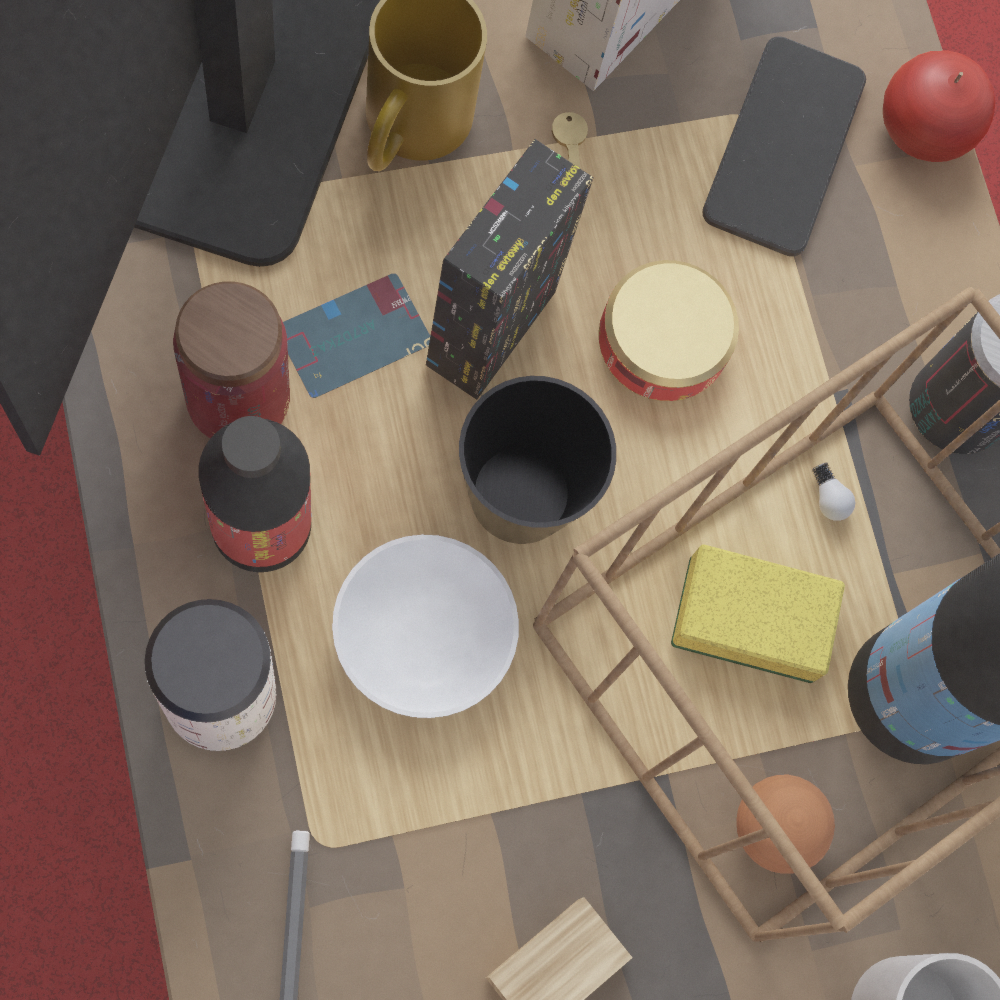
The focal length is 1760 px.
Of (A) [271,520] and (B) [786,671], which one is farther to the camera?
(B) [786,671]

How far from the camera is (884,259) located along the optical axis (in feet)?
3.81

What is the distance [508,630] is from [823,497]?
0.714ft

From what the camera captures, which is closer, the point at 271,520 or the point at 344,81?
the point at 271,520

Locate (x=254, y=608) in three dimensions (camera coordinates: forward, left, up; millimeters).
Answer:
(1059, 148, -65)

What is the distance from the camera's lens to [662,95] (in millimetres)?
1180

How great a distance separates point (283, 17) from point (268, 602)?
390mm

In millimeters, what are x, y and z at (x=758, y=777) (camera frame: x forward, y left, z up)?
(1062, -156, -167)

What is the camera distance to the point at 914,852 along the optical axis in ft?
3.47

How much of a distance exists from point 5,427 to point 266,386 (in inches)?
41.57

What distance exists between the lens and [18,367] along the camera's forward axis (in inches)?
35.06

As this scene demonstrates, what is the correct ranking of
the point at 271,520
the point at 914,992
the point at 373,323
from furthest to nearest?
the point at 373,323, the point at 914,992, the point at 271,520

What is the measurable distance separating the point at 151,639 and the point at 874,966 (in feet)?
1.51

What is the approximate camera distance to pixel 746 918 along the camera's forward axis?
1028 mm

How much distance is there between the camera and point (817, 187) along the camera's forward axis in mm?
1162

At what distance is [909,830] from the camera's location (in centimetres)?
102.5

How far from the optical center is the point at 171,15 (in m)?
0.96
